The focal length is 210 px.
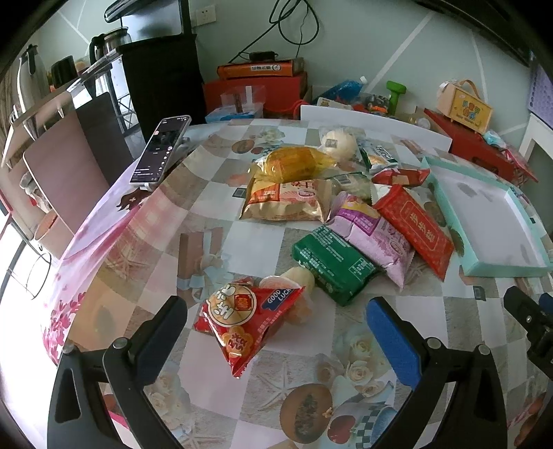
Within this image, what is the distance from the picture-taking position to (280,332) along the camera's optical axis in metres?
0.17

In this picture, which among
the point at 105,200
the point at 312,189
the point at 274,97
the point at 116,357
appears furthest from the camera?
the point at 274,97

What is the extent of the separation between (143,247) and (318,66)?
76.4 cm

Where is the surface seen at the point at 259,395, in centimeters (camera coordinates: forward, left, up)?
(13.2, 1.3, -12.3)

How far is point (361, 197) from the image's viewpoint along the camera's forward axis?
0.24 metres

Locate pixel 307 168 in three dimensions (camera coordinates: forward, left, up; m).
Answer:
(0.266, -0.042, 0.091)

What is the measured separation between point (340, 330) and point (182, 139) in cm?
43.2

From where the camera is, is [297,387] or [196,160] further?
[196,160]

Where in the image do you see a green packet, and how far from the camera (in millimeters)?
(332, 264), 179 millimeters

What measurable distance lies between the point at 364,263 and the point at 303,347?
9.0 cm

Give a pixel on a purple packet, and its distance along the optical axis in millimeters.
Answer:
[373, 238], 176 millimeters

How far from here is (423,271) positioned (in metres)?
0.19

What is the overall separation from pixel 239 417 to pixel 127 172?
44.4 cm

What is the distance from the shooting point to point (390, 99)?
0.54 meters

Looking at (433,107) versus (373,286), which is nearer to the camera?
(373,286)

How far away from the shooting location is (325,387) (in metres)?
0.13

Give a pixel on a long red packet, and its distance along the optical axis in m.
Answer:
(415,221), 0.198 m

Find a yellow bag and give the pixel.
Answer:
[290, 166]

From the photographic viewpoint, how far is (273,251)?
219mm

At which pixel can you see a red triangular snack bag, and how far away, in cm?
(242,318), 12.6 cm

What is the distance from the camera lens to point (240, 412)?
0.12 m

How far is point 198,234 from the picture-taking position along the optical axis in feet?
0.77

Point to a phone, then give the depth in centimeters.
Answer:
(161, 152), 31.6 centimeters
